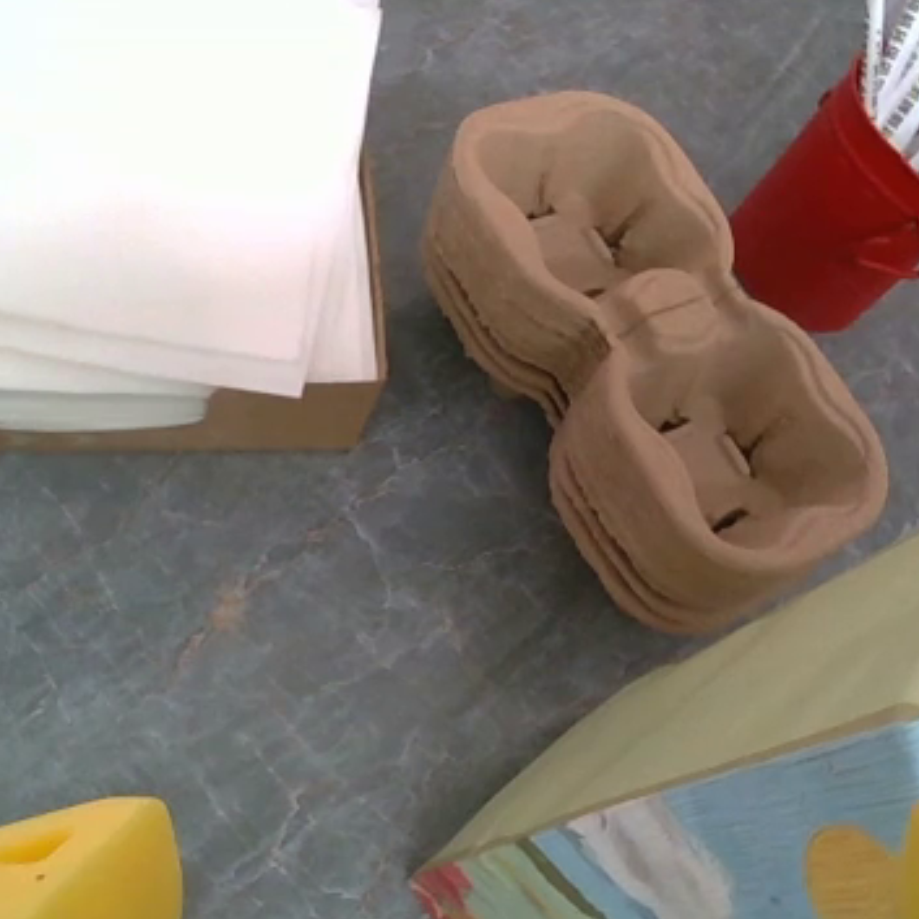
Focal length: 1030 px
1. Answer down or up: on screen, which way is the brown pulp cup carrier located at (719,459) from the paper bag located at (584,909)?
Up
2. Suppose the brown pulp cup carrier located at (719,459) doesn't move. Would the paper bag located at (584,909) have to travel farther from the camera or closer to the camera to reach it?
Farther
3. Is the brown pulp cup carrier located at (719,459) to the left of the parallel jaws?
No
